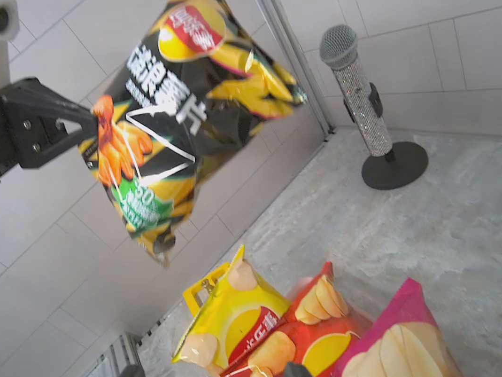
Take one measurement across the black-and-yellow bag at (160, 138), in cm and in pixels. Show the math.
Actual span ≈ 17.5 cm
Edges: (110, 198), (249, 35)
Apparent span = √((249 − 110)² + (198 − 35)²) = 214 px
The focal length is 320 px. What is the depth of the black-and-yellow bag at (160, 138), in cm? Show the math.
Depth = focal length × actual span / apparent span = 320 × 17.5 / 214 = 26.2 cm
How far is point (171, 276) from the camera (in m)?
0.778
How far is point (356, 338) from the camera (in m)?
0.315
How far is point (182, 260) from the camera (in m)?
0.782
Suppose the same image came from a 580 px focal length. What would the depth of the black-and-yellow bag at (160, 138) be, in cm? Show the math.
Depth = focal length × actual span / apparent span = 580 × 17.5 / 214 = 47.4 cm
